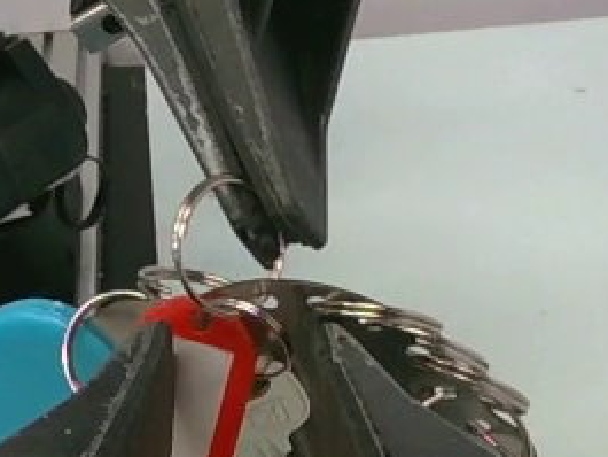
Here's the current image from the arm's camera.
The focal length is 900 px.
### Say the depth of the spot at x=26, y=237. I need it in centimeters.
approx. 48.1 cm

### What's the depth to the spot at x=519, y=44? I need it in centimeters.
approx. 73.8 cm

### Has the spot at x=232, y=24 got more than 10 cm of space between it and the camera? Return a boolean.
true

